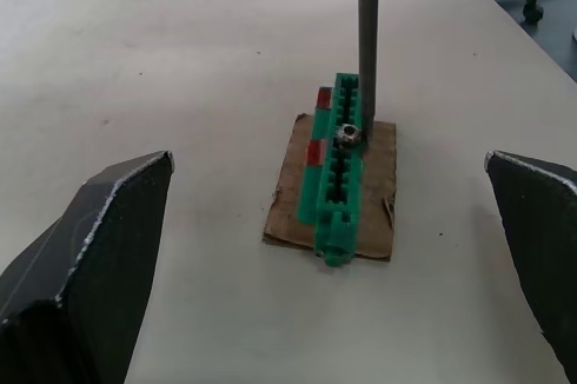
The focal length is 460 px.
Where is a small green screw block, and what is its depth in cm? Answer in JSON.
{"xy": [330, 204], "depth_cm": 9.2}
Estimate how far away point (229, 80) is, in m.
0.146
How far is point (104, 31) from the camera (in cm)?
17.0
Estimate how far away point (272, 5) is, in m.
0.178
